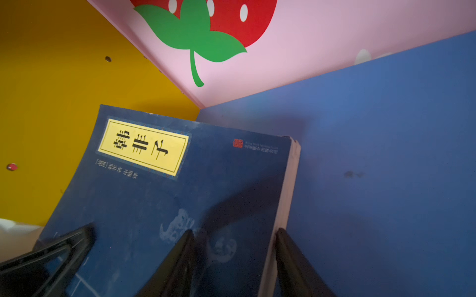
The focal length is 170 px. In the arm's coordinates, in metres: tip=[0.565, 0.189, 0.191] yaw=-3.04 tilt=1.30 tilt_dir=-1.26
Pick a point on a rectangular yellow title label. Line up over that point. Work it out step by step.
Rectangular yellow title label: at (152, 147)
Spot straight below the gripper: (233, 239)
Gap right in the image ≈ -0.049 m
Gap up in the image ≈ 0.062 m
Image right, in the arm's axes = (cos(yaw), sin(yaw)) = (cos(-3.04), sin(-3.04)) = (-0.995, -0.101)
Image up, in the arm's axes = (-sin(yaw), cos(yaw)) = (0.101, -0.995)
Move = gap right · image right + gap up · image up = -0.049 · (-0.995, -0.101) + 0.062 · (0.101, -0.995) = (0.055, -0.057) m
Target = tip + move = (0.565, 0.189) + (0.055, -0.057) = (0.620, 0.132) m
Length of the move = √(0.055² + (-0.057)²) = 0.079 m
Lined up before the move (within 0.02 m)? 0.079 ≥ 0.02, so no
